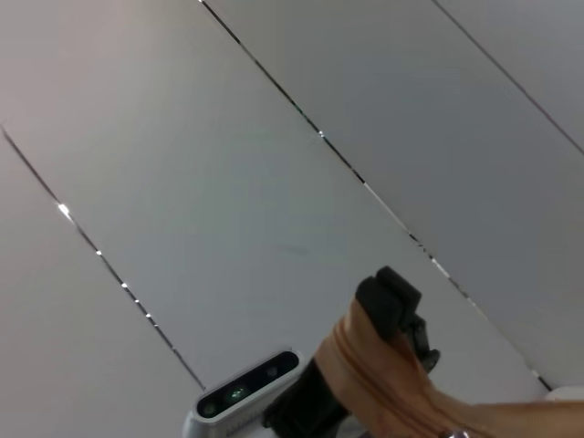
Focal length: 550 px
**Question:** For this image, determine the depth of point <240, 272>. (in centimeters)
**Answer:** I'd say 85.1 centimeters.

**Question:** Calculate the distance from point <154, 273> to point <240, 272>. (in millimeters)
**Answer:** Looks like 128 millimeters.

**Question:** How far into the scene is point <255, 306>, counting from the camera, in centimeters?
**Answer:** I'd say 84.0 centimeters.

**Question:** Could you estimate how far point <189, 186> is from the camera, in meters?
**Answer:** It's 0.879 meters away.

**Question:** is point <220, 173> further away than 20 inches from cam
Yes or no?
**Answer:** Yes

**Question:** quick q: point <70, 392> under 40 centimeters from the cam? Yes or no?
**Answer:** No

